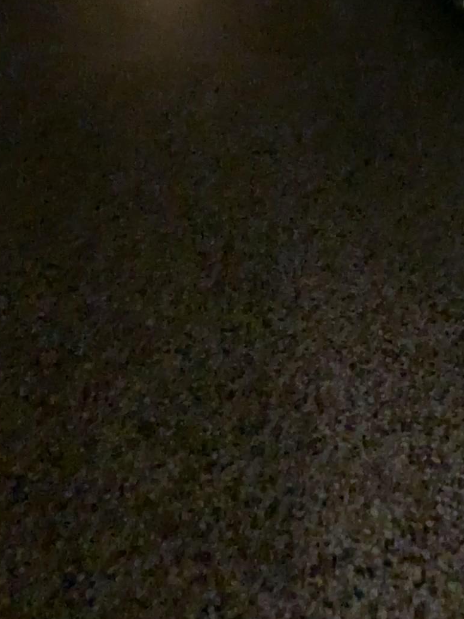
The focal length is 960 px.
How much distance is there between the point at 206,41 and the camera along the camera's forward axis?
386 cm

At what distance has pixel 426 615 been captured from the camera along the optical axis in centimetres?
163

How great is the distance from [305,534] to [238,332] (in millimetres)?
620

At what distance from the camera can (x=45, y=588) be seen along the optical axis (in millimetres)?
1645

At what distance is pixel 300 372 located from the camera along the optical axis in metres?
2.15

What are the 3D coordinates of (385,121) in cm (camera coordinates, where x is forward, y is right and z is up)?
(328, 54, 65)

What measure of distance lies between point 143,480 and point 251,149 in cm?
147

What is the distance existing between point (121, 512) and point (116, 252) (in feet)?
2.93

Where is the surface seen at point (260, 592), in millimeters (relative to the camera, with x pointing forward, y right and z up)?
(1655, 49, -474)

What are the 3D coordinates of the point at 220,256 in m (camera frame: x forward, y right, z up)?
(2.51, -0.03, 0.14)

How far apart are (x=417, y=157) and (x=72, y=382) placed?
4.89 feet

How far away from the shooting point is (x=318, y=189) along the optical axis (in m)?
2.83

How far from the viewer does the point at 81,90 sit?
3.37 metres

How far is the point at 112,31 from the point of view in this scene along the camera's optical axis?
12.8 ft

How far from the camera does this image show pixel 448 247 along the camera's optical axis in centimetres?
260

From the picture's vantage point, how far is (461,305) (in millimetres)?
2378
